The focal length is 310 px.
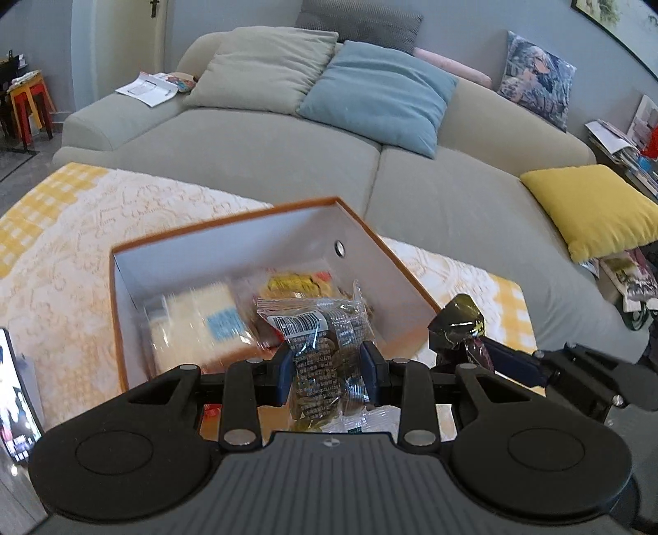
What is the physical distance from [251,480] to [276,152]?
74.5cm

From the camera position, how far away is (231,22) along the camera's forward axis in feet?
3.345

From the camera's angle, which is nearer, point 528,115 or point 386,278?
point 386,278

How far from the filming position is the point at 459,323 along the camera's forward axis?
19.6cm

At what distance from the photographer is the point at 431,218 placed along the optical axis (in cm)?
62.5

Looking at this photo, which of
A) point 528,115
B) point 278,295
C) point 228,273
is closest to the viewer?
point 278,295

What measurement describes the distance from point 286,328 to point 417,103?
917 mm

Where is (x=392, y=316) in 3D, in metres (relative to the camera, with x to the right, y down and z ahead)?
(0.075, 0.050, 0.363)

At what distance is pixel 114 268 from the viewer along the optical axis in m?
0.261

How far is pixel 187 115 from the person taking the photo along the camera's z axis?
82.0 cm

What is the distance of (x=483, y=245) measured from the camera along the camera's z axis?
59.8cm

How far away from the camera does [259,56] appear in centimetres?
84.2

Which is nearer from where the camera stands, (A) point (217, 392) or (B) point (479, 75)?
(A) point (217, 392)

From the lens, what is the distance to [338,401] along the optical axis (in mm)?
137

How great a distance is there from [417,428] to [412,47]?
1.334 m

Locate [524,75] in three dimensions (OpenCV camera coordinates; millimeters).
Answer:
(775, -792, 842)

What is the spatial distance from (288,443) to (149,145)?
34.15 inches

